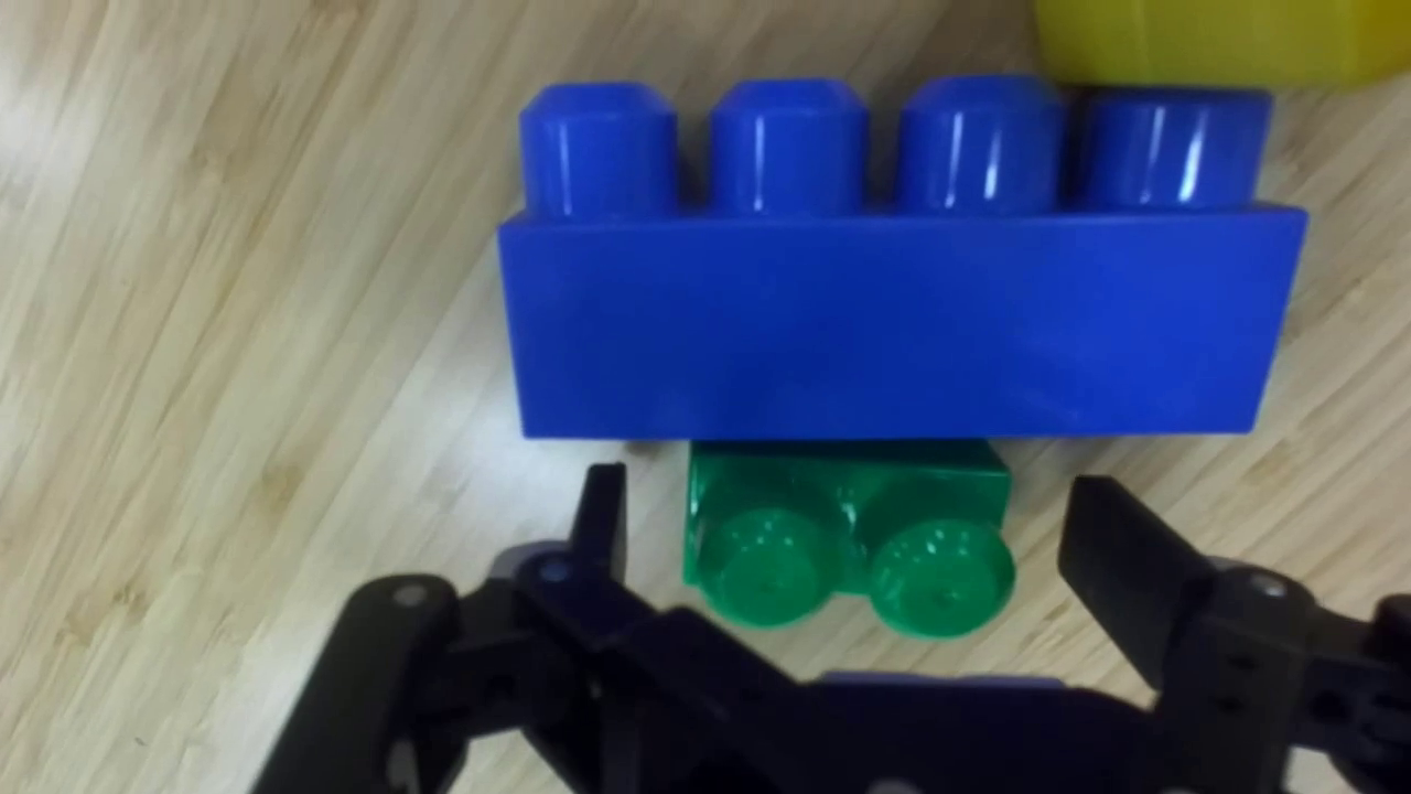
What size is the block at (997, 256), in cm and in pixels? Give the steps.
True size ~ 12.2 cm
Edges: (502, 266), (1299, 251)
Size in pixels = sqrt((1299 - 502)**2 + (266 - 251)**2) = 797 px
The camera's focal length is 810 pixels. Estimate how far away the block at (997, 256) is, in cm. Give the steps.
Distance from the camera = focal length * true size / size in pixels = 810 * 12.2 / 797 = 12.4 cm
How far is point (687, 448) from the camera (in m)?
0.171
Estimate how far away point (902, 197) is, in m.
0.132
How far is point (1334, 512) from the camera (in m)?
0.177
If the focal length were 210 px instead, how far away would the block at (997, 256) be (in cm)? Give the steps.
Distance from the camera = focal length * true size / size in pixels = 210 * 12.2 / 797 = 3.2 cm
